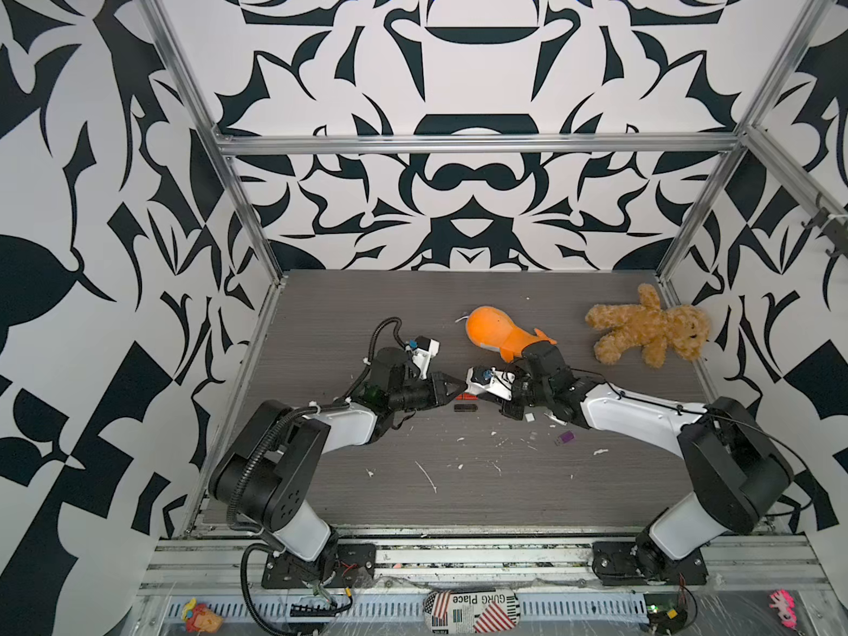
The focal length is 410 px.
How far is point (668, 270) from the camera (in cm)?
123.3
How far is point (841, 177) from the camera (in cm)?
70.9
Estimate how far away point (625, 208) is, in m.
1.105
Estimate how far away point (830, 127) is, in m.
0.728
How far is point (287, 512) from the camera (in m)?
0.465
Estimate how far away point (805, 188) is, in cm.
74.9
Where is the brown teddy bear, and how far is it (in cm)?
(682, 330), 100.0 cm
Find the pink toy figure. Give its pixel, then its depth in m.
(785, 604), 0.712 m
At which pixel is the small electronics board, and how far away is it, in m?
(663, 609), 0.725 m
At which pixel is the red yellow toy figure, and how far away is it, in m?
(196, 616), 0.678 m
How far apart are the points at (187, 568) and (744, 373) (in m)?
1.232
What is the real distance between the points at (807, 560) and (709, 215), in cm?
78.6
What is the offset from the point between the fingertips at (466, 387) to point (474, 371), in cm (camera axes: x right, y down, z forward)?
1.1, -4.7, -10.4
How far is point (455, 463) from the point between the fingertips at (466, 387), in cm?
16.6
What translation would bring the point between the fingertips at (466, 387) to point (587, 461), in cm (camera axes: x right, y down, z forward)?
25.7, 16.0, 0.5
